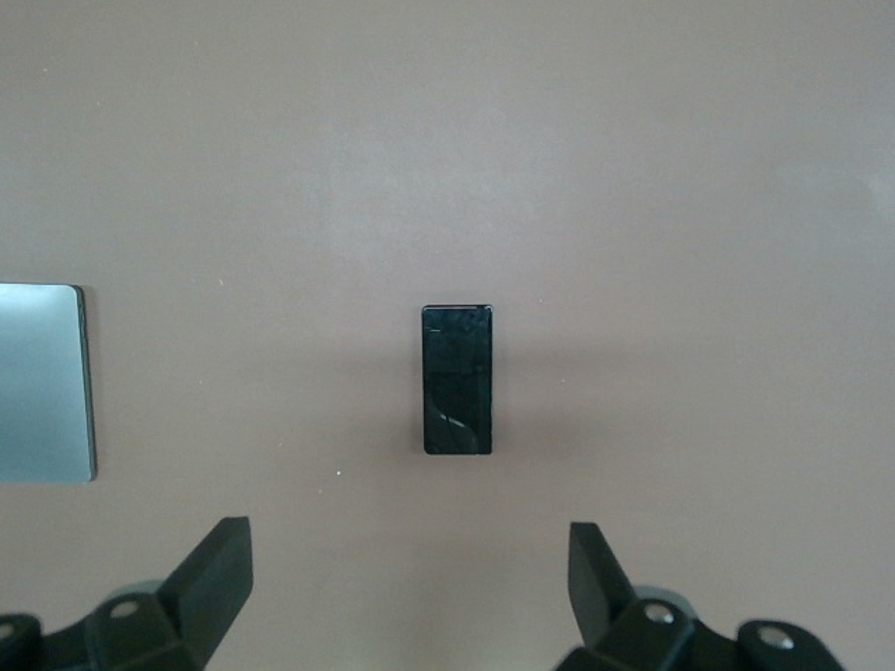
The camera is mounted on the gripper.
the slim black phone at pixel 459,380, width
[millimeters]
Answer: Roughly 70 millimeters.
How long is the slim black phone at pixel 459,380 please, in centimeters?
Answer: Roughly 15.3 centimeters.
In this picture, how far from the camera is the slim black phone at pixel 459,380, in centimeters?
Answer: Roughly 55.5 centimeters.
